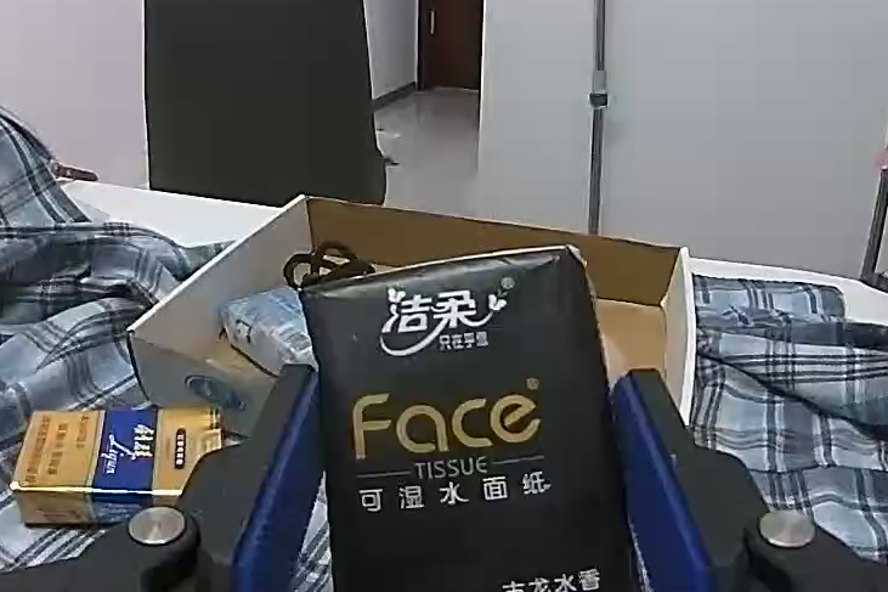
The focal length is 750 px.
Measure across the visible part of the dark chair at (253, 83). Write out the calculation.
Actual span ~ 38.2 cm
Edges: (143, 86), (370, 80)
Span in the image = sqrt((370 - 143)**2 + (86 - 80)**2) = 227 px
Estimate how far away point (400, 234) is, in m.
0.462
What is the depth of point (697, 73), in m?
1.378
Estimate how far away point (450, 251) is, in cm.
45.6
